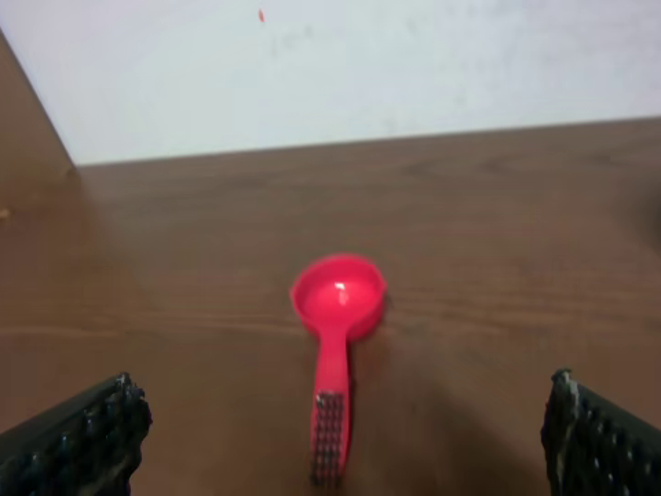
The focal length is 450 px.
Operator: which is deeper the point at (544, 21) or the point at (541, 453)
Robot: The point at (544, 21) is the more distant one.
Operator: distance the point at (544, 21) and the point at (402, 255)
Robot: Approximately 0.331 meters.
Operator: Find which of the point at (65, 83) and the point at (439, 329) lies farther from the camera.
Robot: The point at (65, 83), by depth.
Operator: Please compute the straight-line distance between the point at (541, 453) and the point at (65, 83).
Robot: My estimate is 0.693 meters.
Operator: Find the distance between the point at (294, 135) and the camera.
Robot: Its depth is about 0.612 meters.
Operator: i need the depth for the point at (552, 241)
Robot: Estimated at 0.357 meters.
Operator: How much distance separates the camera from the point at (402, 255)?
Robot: I'd estimate 0.376 meters.
